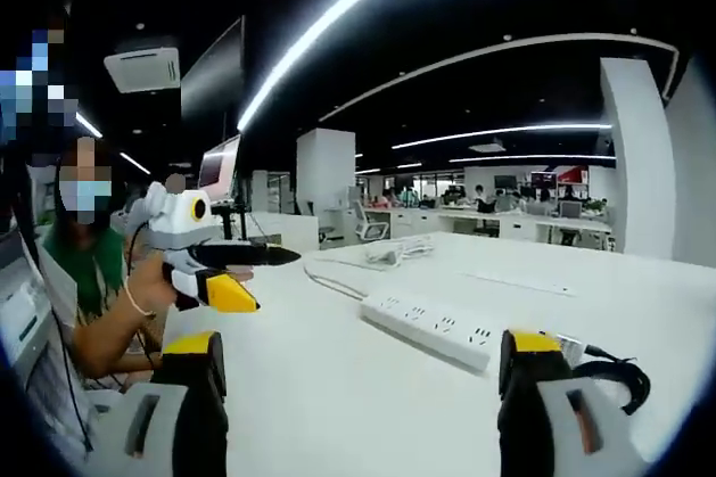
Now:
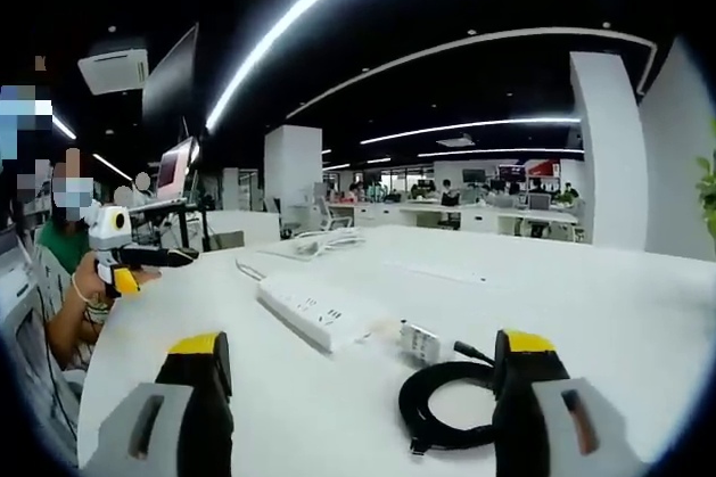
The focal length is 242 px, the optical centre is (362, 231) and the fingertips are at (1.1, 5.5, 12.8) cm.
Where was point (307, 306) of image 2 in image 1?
[448, 327]
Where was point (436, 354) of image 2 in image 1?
[579, 357]
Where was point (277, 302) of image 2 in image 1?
[402, 323]
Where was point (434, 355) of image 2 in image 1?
[577, 358]
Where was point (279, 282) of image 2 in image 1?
[393, 300]
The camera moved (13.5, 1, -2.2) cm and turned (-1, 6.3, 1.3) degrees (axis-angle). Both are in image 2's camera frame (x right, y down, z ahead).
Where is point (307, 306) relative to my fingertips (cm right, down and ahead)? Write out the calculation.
Same point in image 1: (448, 327)
Lens distortion: too large to triangulate
Depth: about 27.3 cm
Right of the camera: about -6.5 cm
Down from the camera: about 9.0 cm
From the fingertips = (right, down, depth) - fingertips = (-6.5, 9.0, 27.3) - (1.1, 5.5, 12.8) = (-7.6, 3.5, 14.5) cm
Between the fingers? no
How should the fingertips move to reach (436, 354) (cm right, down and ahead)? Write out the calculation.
Same point in image 1: (579, 357)
Lens distortion: too large to triangulate
Depth: about 18.5 cm
Right of the camera: about 6.5 cm
Down from the camera: about 10.8 cm
From the fingertips = (right, down, depth) - fingertips = (6.5, 10.8, 18.5) - (1.1, 5.5, 12.8) = (5.4, 5.3, 5.7) cm
Between the fingers? no
